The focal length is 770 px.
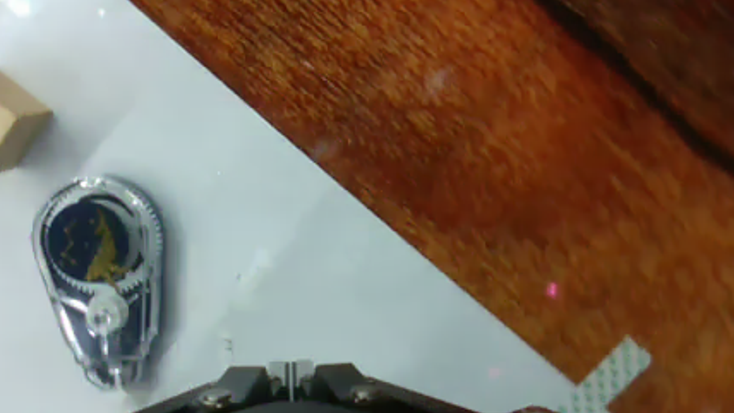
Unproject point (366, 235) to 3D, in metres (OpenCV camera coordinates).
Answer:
(0.000, 0.012, 0.312)

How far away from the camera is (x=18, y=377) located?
31.2 centimetres

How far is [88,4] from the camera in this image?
29.7 cm

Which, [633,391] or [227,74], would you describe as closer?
[227,74]

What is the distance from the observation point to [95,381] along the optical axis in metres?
0.31

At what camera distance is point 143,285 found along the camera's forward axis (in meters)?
0.30

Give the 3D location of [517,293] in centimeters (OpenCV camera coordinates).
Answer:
(5.9, 3.5, 31.7)

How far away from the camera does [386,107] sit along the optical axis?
307 millimetres

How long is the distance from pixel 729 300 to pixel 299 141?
0.592 feet

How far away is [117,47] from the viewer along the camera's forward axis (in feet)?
0.98

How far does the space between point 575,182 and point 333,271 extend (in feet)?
0.33

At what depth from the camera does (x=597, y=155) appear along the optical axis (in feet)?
1.02

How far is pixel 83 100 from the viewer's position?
301 mm

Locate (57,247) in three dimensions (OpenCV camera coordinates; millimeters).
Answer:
(-120, 16, 293)

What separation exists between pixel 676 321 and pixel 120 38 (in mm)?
247

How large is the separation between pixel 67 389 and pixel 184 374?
1.90 inches

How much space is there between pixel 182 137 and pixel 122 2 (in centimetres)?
5.9

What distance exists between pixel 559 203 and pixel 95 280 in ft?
0.61

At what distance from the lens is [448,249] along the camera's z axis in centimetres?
31.4
